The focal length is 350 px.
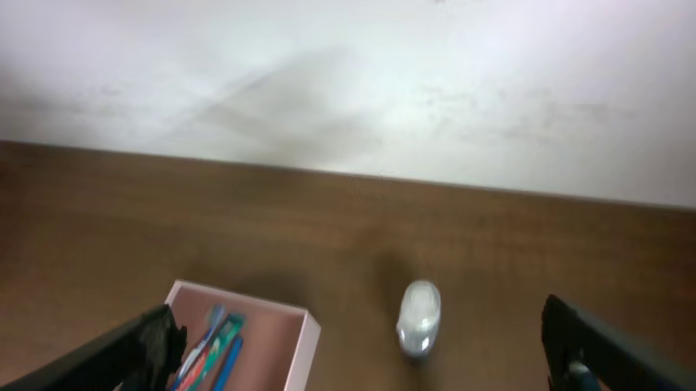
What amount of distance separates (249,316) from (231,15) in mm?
417

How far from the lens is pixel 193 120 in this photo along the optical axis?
2.062ft

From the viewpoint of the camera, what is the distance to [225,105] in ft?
1.897

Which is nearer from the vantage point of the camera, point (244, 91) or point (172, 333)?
point (172, 333)

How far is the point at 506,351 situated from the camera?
465mm

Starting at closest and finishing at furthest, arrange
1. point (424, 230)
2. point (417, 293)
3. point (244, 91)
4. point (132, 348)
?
point (132, 348) → point (417, 293) → point (244, 91) → point (424, 230)

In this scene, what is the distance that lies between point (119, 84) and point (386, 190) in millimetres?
490

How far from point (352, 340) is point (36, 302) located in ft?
1.767

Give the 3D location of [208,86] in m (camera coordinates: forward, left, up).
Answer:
(0.547, 0.213, 0.168)

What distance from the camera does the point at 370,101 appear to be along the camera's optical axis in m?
0.504

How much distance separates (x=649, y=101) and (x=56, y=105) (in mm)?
968

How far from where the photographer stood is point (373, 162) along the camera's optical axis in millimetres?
623

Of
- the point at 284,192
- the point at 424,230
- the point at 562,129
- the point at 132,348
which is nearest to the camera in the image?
the point at 132,348

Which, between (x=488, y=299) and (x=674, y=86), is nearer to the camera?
(x=674, y=86)

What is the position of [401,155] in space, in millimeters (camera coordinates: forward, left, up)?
(591, -95, 65)

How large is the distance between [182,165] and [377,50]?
0.489 m

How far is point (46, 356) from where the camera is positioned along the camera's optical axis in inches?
21.03

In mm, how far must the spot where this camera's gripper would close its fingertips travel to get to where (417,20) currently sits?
379

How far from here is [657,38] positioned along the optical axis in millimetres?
351

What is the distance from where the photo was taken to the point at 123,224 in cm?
65.6

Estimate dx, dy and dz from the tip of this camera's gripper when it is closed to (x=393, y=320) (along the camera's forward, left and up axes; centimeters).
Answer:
(41.1, -6.9, -14.7)

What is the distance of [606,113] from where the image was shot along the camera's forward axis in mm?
437

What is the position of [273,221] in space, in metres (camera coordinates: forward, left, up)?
(0.621, 0.125, -0.047)

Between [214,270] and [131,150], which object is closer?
[214,270]

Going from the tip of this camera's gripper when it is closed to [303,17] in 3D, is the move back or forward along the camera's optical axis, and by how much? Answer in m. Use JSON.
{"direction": "forward", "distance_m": 0.320}

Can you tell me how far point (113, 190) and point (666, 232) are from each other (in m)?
0.969

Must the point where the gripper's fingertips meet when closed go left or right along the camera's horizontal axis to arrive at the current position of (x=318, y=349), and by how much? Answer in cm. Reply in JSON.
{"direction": "left", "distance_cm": 3.7}
